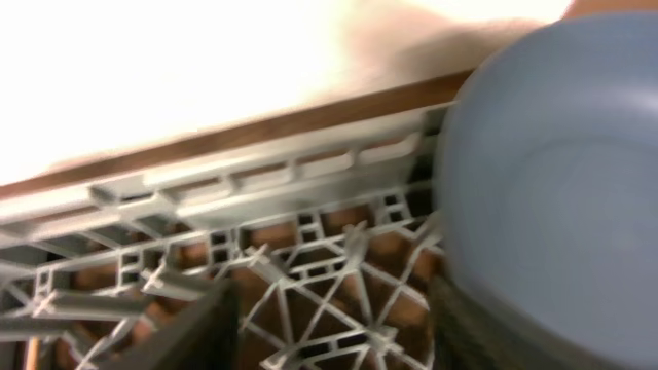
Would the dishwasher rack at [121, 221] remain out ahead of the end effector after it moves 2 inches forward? Yes.
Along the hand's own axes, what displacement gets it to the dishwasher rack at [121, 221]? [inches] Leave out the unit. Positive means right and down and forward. -5.2, 1.6, 4.4
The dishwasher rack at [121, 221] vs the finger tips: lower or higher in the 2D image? Higher.
